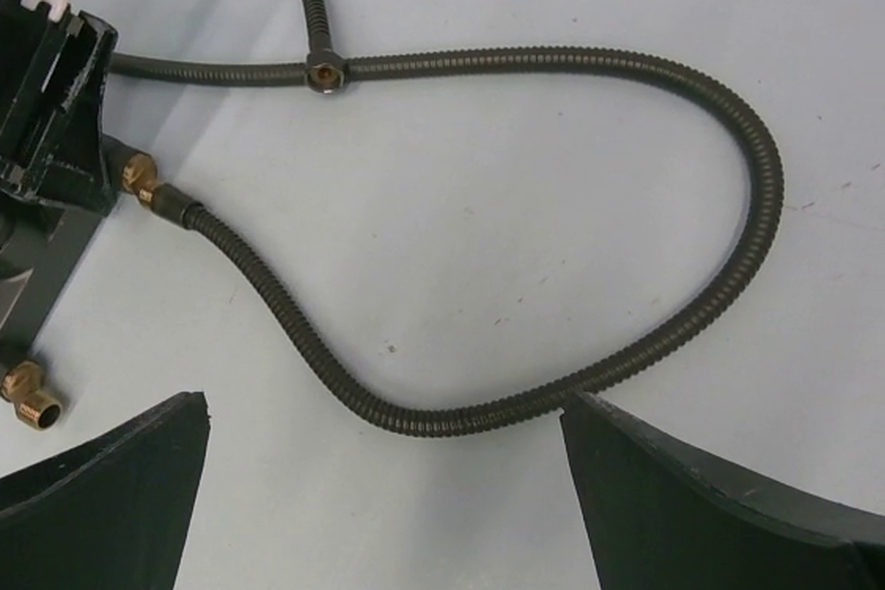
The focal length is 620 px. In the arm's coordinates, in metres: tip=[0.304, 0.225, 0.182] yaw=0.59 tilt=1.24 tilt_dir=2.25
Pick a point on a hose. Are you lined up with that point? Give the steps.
Hose: pixel (627, 65)
Spot straight below the gripper: (482, 479)
Gap right in the image ≈ 0.094 m
Gap up in the image ≈ 0.212 m
Image right, in the arm's axes = (cos(yaw), sin(yaw)) = (cos(0.59), sin(0.59)) = (0.831, 0.556)
Image up, in the arm's axes = (-sin(yaw), cos(yaw)) = (-0.556, 0.831)
Move = gap right * image right + gap up * image up = 0.094 * (0.831, 0.556) + 0.212 * (-0.556, 0.831) = (-0.040, 0.228) m
Target = tip + move = (0.304, 0.225) + (-0.040, 0.228) = (0.264, 0.453) m
Length of the move = sqrt((-0.040)^2 + 0.228^2) = 0.231 m
Lined up (within 0.02 m)? 0.231 >= 0.02, so no
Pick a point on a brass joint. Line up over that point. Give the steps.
Brass joint: pixel (38, 409)
Spot straight below the gripper: (482, 479)
Gap right in the image ≈ -0.252 m
Gap up in the image ≈ 0.046 m
Image right, in the arm's axes = (cos(yaw), sin(yaw)) = (cos(0.59), sin(0.59)) = (0.831, 0.556)
Image up, in the arm's axes = (-sin(yaw), cos(yaw)) = (-0.556, 0.831)
Move = gap right * image right + gap up * image up = -0.252 * (0.831, 0.556) + 0.046 * (-0.556, 0.831) = (-0.235, -0.102) m
Target = tip + move = (0.304, 0.225) + (-0.235, -0.102) = (0.069, 0.123) m
Length of the move = sqrt((-0.235)^2 + (-0.102)^2) = 0.256 m
Lined up before the move (within 0.02 m)? 0.256 >= 0.02, so no
